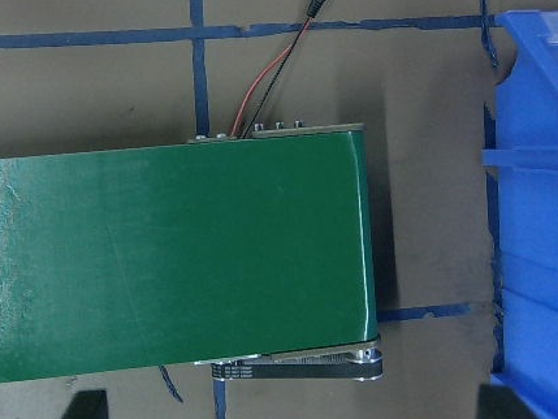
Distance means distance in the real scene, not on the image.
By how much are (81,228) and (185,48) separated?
0.543 ft

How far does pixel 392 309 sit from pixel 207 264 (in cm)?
17.9

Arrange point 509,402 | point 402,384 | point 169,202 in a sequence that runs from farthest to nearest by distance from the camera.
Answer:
point 402,384, point 169,202, point 509,402

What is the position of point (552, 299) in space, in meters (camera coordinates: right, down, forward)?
(0.193, 0.064, 0.444)

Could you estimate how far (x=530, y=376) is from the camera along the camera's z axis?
48.8 cm

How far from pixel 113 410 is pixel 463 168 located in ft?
1.141

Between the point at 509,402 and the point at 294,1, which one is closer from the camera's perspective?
the point at 509,402

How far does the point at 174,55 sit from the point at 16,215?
0.172 m

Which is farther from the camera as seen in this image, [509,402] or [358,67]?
[358,67]

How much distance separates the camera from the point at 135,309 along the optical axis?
410mm

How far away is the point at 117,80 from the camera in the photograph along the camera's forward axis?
0.462 metres

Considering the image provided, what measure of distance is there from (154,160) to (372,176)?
7.42 inches

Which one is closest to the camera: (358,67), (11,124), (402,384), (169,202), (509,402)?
(509,402)

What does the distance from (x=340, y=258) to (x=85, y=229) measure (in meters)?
0.176

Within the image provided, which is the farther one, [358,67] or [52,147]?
[358,67]

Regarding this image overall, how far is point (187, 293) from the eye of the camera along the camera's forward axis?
0.415 m

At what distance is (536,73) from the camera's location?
0.434 metres

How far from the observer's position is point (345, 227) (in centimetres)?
42.7

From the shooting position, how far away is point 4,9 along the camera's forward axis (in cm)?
44.4

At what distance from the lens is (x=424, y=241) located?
20.18 inches

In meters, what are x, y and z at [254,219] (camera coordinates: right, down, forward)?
(-0.017, 0.007, 0.417)

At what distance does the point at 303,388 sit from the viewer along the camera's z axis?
51.0cm

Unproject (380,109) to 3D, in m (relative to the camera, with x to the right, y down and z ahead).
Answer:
(0.083, -0.081, 0.496)
